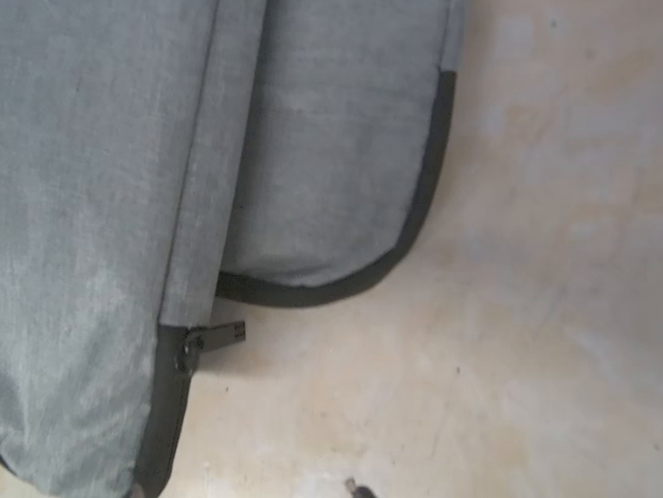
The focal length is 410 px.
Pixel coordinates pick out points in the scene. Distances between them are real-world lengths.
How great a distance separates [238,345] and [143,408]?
6.5 cm

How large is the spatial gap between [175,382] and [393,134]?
0.106 metres

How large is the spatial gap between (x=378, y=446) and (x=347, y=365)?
0.097ft

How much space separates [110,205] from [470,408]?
13.7 centimetres

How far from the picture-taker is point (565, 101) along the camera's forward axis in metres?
0.152

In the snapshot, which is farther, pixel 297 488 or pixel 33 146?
pixel 297 488

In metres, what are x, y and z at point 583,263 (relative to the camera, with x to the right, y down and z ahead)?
(0.077, 0.004, 0.149)

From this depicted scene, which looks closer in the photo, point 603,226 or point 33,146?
point 33,146

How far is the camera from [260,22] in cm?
12.6

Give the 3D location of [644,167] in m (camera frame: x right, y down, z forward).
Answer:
(0.091, -0.023, 0.146)

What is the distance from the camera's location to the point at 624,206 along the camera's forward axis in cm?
14.7

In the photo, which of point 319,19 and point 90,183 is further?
point 319,19

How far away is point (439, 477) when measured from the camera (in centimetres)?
15.6

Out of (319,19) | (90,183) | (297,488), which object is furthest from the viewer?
(297,488)

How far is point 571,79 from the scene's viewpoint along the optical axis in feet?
0.498

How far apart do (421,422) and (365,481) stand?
3.1 cm

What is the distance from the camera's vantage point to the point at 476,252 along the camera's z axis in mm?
156

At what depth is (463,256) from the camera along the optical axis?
0.157m

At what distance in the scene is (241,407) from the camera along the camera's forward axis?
17.8 centimetres

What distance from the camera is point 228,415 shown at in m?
0.180

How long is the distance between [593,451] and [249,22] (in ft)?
0.530

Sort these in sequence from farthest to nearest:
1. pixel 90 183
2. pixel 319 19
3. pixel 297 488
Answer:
1. pixel 297 488
2. pixel 319 19
3. pixel 90 183

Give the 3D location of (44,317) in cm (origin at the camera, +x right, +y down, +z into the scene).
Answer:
(-9.8, 2.2, 12.4)
